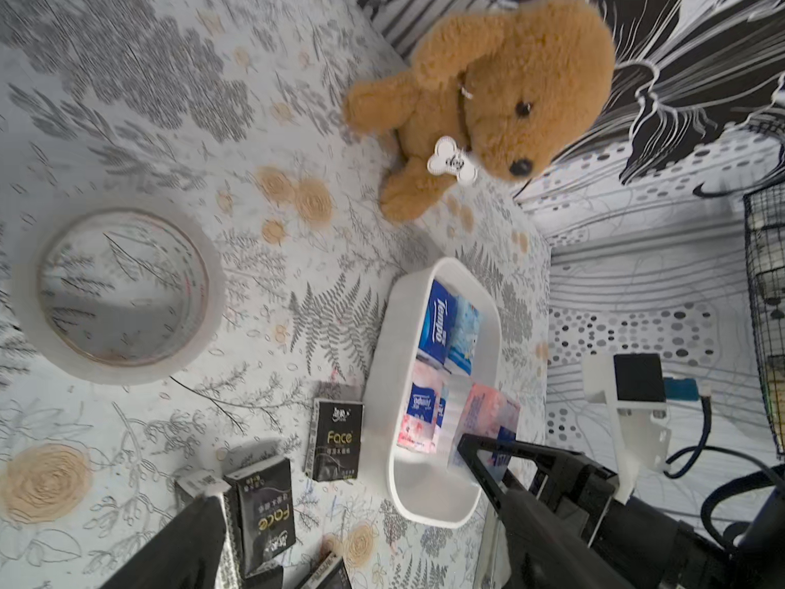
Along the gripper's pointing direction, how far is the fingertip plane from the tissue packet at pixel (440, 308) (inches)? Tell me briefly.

Still 10.1 inches.

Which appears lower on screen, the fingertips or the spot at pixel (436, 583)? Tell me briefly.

The spot at pixel (436, 583) is lower in the camera image.

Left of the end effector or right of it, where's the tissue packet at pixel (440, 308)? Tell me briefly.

Pretty sure it's right.

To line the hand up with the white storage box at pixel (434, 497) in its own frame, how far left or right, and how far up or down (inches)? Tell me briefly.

Move 3.4 inches to the right and 10.2 inches down.

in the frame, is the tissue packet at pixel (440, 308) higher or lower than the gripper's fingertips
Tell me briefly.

The tissue packet at pixel (440, 308) is higher in the frame.

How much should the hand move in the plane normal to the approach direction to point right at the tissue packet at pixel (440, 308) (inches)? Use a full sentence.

Move the gripper 3.4 inches to the right and 2.8 inches down.

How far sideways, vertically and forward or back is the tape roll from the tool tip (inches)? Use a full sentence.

Head 5.9 inches to the left, 0.1 inches up and 5.5 inches forward.

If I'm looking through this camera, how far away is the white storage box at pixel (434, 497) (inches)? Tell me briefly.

Estimated at 15.3 inches.

